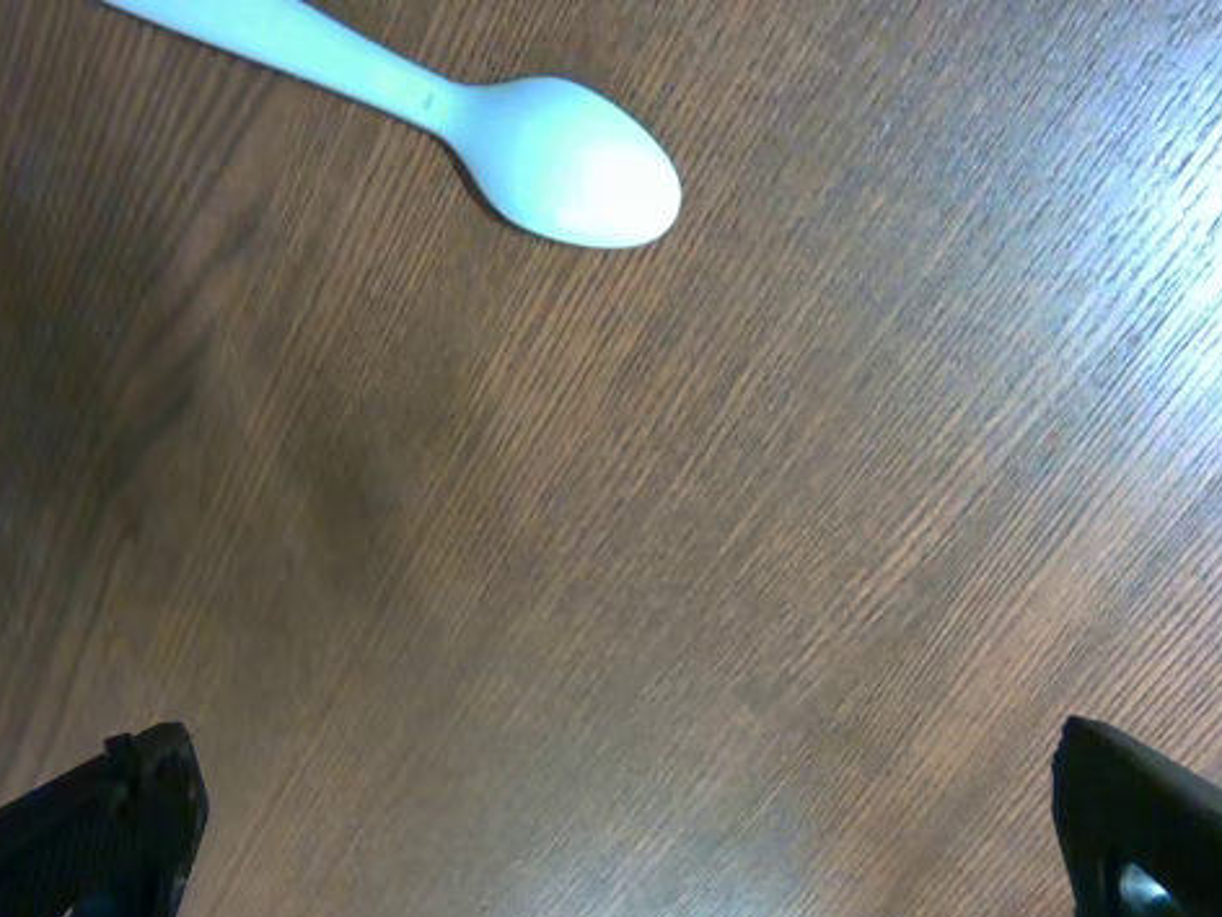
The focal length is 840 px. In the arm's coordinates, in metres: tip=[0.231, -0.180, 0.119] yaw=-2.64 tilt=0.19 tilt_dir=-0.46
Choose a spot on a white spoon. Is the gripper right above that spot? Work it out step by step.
White spoon: at (565, 159)
Going straight down, the gripper lands at: (663, 468)
Gap right in the picture ≈ -0.023 m
Gap up in the picture ≈ 0.075 m
Picture right, in the arm's axes = (cos(yaw), sin(yaw)) = (cos(-2.64), sin(-2.64)) = (-0.877, -0.481)
Picture up, in the arm's axes = (-sin(yaw), cos(yaw)) = (0.481, -0.877)
Move = gap right × picture right + gap up × picture up = -0.023 × (-0.877, -0.481) + 0.075 × (0.481, -0.877) = (0.056, -0.055) m
Target = tip + move = (0.231, -0.180) + (0.056, -0.055) = (0.287, -0.235) m
Distance to move = √(0.056² + (-0.055)²) = 0.078 m
Lined up (within 0.02 m)? 0.078 ≥ 0.02, so no
